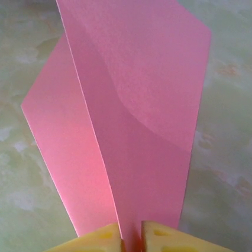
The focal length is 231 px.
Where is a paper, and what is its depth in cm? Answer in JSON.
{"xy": [133, 106], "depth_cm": 13.4}
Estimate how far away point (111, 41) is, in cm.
15.2
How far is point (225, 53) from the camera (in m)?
0.161
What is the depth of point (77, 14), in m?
0.159
